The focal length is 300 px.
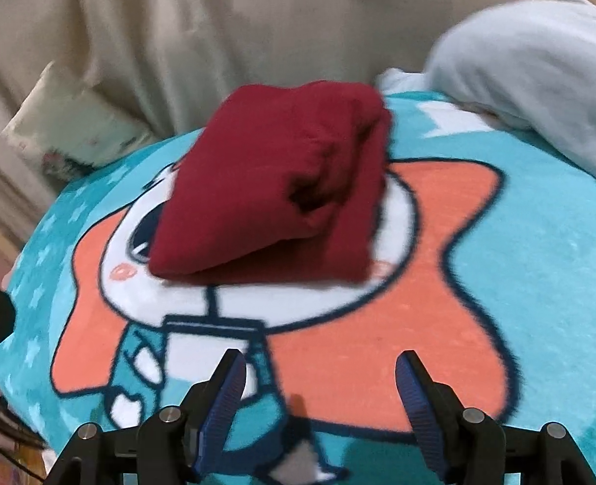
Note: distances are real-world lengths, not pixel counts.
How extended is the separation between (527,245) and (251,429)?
0.749ft

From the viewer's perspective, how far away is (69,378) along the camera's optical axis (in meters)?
0.229

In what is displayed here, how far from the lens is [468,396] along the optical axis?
13.4 centimetres

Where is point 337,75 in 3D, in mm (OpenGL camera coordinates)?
(53, 252, -402)

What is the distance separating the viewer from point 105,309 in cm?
27.1

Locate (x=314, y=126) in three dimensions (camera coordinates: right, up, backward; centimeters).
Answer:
(1.2, 9.5, -23.3)

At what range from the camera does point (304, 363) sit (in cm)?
17.9

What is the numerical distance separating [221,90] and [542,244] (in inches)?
19.36

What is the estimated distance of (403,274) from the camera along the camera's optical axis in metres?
0.197

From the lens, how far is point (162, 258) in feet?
0.761

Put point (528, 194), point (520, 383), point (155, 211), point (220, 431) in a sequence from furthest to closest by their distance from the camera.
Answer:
1. point (155, 211)
2. point (528, 194)
3. point (520, 383)
4. point (220, 431)

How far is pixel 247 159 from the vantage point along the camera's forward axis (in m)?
0.224

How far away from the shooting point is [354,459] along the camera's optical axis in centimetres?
13.3

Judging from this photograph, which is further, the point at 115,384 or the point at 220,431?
the point at 115,384

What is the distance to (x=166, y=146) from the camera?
1.551 ft

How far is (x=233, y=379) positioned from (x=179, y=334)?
5.59 inches

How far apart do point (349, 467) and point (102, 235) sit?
0.411m

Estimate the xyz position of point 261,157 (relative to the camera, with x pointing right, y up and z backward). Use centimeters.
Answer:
(-2.8, 6.5, -22.3)

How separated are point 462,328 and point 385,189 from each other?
0.446ft

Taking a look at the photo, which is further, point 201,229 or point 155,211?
point 155,211

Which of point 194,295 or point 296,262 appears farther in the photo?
point 194,295

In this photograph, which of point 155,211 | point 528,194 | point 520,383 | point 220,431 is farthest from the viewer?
point 155,211

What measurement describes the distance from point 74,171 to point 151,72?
0.291 metres
